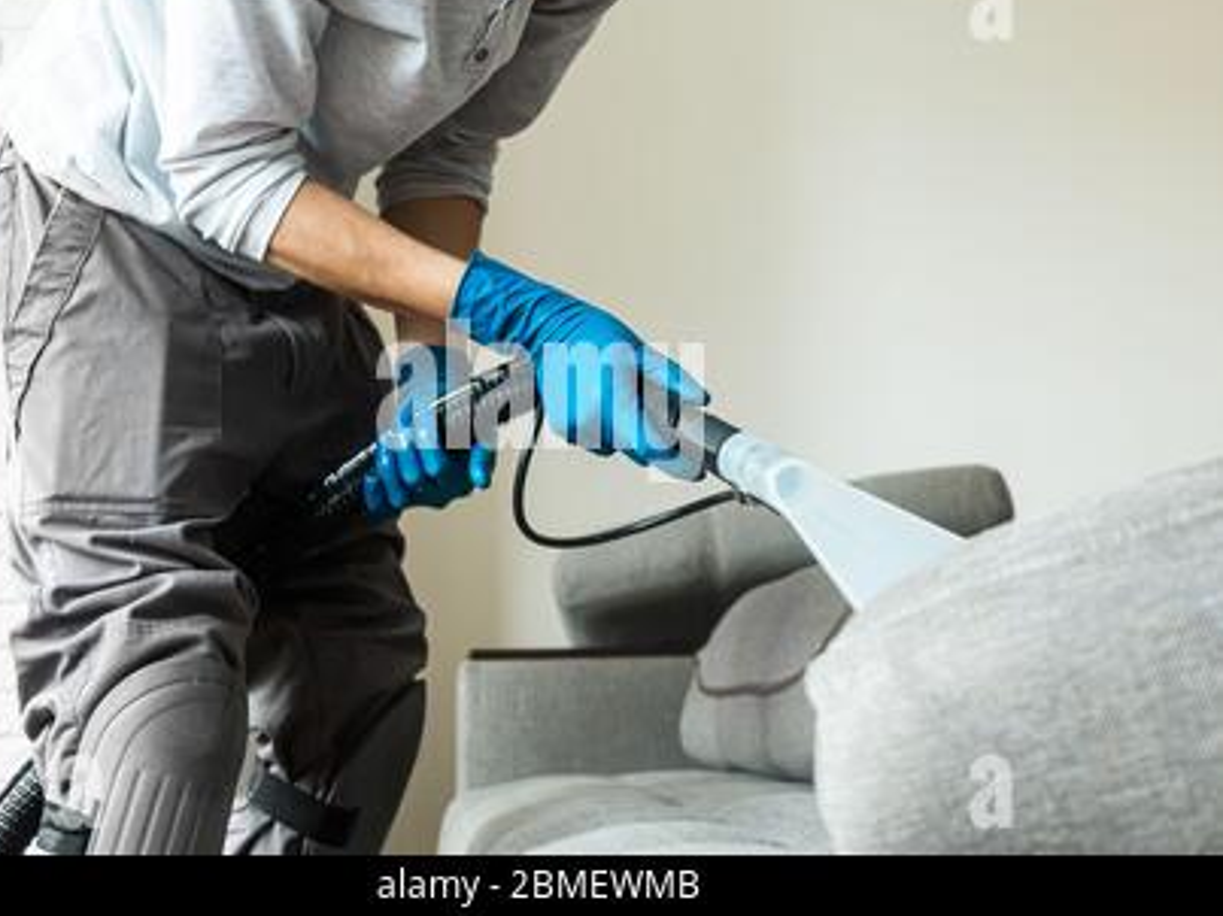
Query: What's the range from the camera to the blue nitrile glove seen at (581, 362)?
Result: Looking through the camera, the blue nitrile glove seen at (581, 362) is about 1.94 m away.
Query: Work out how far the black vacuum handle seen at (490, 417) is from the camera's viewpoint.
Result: The black vacuum handle seen at (490, 417) appears at a camera distance of 2.05 m.
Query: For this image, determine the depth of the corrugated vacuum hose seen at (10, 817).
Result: The depth at the corrugated vacuum hose seen at (10, 817) is 2.17 m.
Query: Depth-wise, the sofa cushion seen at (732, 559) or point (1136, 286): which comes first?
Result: When the sofa cushion seen at (732, 559) and point (1136, 286) are compared by distance to the camera, the closer is the sofa cushion seen at (732, 559).
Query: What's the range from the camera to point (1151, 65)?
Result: From where the picture was taken, point (1151, 65) is about 3.70 m away.
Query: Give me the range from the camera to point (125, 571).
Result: Measured from the camera, point (125, 571) is 1.89 m away.
